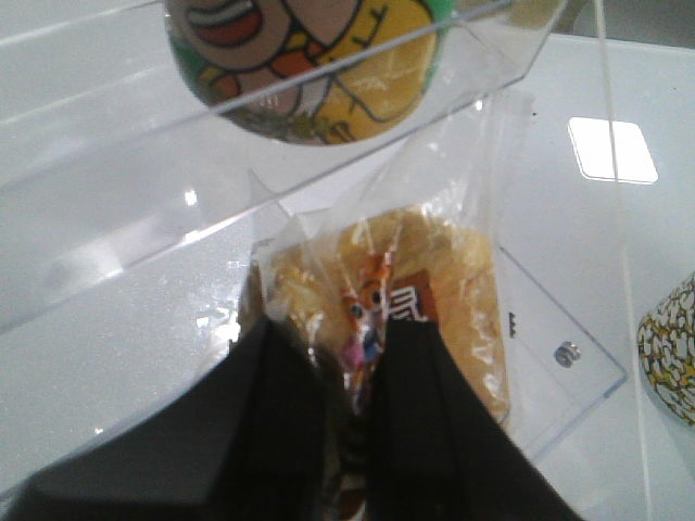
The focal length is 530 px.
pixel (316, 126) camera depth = 168 millimeters
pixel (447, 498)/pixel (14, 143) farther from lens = pixel (14, 143)
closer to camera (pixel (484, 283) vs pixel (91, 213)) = pixel (484, 283)
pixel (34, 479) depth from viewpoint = 65 millimeters
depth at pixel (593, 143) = 428 millimeters
